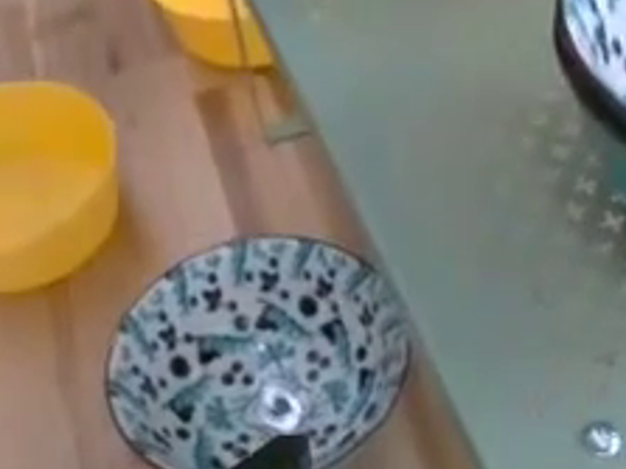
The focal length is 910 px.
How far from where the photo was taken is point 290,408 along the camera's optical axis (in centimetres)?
39.4

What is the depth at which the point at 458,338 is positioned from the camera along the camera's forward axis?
23.9 cm

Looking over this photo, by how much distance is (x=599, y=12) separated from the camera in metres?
0.240

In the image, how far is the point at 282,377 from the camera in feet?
1.326

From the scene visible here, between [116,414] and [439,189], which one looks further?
[116,414]

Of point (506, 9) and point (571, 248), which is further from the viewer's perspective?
point (506, 9)

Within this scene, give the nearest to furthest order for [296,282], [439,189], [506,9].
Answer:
1. [439,189]
2. [506,9]
3. [296,282]

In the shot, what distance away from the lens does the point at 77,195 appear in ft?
1.648

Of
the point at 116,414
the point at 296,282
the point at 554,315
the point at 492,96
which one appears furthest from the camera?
the point at 296,282

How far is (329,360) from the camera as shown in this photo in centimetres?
40.1

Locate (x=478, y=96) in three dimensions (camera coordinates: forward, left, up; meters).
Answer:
(0.299, -0.055, 0.045)

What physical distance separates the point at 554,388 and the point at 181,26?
0.387 meters

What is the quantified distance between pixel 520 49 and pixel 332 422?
6.74 inches

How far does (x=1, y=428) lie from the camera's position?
16.61 inches

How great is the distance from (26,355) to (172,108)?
17.7cm

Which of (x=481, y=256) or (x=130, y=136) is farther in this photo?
(x=130, y=136)

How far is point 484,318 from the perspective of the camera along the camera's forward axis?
0.242m

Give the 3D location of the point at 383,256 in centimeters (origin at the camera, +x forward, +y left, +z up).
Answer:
(26.1, -2.1, -0.7)

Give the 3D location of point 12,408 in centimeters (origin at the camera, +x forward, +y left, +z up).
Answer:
(42.8, 13.7, -8.1)

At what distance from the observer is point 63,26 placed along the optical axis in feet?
2.036

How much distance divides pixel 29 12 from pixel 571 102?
1.468ft

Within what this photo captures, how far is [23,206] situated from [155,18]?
6.80 inches

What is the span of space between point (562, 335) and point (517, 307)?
0.015 m
